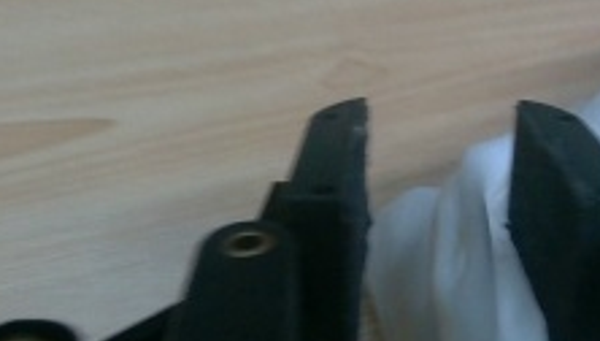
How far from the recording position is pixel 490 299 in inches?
3.84

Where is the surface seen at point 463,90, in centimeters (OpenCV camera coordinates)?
(5.3, -2.6, 18.4)

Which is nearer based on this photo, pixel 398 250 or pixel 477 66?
pixel 398 250

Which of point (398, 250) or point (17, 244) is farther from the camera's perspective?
point (17, 244)

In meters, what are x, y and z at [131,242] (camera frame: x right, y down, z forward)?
(-0.043, 0.018, 0.162)

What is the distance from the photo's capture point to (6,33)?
202 mm

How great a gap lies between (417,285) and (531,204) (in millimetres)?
40

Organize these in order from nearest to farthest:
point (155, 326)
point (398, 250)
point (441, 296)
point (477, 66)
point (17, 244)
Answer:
point (155, 326), point (441, 296), point (398, 250), point (17, 244), point (477, 66)

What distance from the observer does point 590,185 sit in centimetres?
7.4

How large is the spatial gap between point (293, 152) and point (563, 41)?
4.11 inches

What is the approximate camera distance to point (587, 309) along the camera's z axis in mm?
77

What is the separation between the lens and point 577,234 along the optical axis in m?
0.07

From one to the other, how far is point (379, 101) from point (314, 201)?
4.32 inches

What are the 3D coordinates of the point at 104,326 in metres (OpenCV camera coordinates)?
(-0.046, 0.037, 0.151)

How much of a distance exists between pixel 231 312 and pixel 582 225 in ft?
0.15

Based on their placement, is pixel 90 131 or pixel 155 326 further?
pixel 90 131

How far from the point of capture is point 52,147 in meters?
0.18

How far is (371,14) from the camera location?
0.666 ft

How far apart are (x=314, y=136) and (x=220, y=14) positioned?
12.1 cm

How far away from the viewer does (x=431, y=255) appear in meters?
0.12

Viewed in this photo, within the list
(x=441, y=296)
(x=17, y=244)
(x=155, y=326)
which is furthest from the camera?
(x=17, y=244)

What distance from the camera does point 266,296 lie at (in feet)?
0.22

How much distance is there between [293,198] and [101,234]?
0.10 metres
